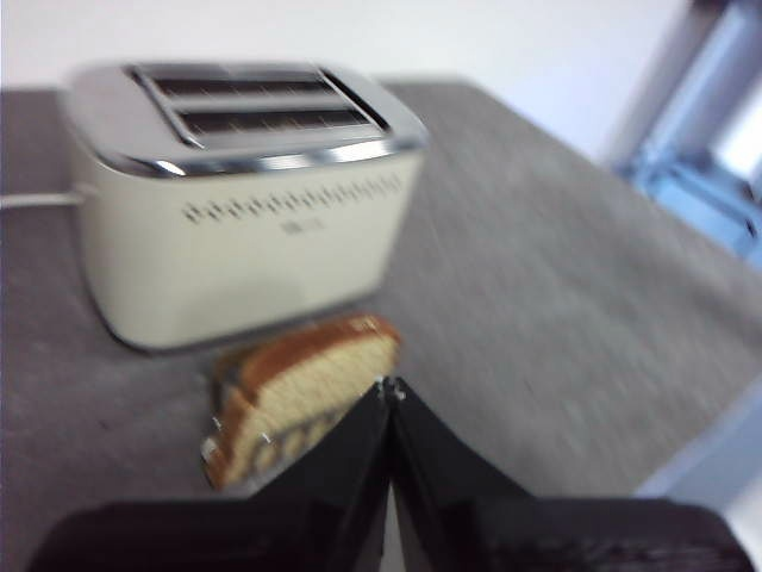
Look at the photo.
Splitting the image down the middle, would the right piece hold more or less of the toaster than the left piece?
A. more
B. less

B

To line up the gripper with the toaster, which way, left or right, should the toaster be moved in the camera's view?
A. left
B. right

B

